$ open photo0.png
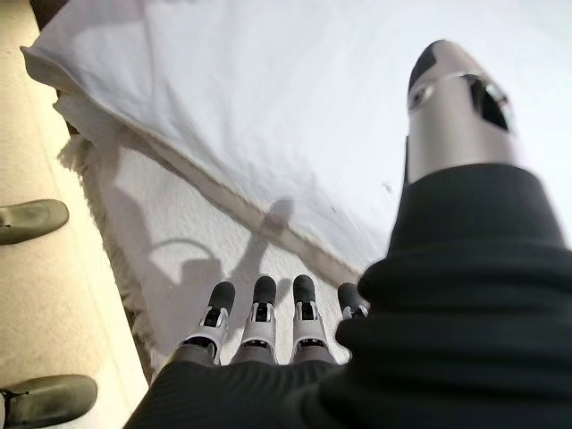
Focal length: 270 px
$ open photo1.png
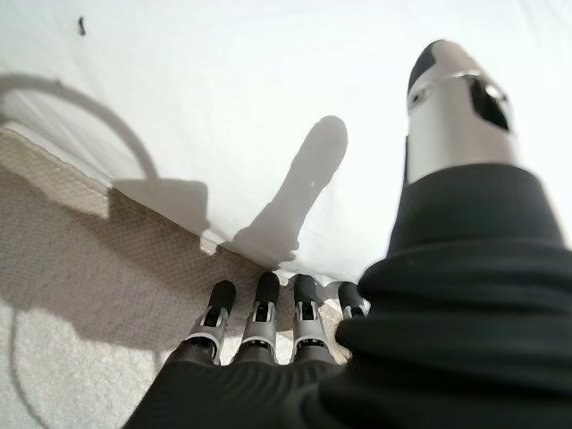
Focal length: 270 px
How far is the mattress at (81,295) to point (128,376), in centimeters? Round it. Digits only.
6
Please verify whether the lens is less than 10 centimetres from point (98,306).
no
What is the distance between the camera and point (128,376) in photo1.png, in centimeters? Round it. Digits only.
17
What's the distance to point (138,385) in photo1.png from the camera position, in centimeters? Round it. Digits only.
17
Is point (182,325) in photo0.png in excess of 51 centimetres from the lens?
no
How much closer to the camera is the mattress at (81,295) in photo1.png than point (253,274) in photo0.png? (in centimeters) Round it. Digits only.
7
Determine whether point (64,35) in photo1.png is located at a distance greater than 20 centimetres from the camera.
no
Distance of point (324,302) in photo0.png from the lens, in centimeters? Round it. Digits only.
23
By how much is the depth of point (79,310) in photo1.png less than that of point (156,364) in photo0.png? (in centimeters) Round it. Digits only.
7
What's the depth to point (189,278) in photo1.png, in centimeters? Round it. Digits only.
18
